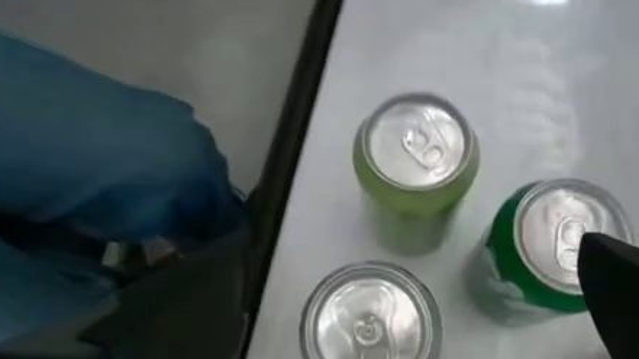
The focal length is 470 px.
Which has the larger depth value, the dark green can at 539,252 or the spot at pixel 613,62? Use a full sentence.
In terms of distance to the camera, between the dark green can at 539,252 and the spot at pixel 613,62 the larger belongs to the spot at pixel 613,62.
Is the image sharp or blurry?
Blurry
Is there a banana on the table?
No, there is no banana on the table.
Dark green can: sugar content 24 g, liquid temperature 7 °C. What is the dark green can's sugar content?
The dark green can's sugar content is 24 g.
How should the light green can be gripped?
Gently around its sides, kept upright
